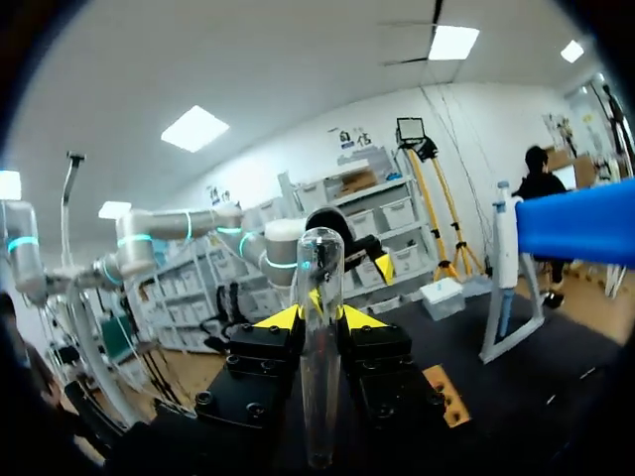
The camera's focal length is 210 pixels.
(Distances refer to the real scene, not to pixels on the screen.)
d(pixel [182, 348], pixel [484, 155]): 522 cm.
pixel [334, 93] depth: 207 cm.
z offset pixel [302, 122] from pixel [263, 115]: 35 cm.
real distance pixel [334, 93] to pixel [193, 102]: 157 cm.
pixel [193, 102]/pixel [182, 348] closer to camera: Pixel [193, 102].
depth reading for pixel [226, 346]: 151 cm.
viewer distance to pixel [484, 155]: 196 cm.
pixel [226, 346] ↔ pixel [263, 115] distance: 246 cm.
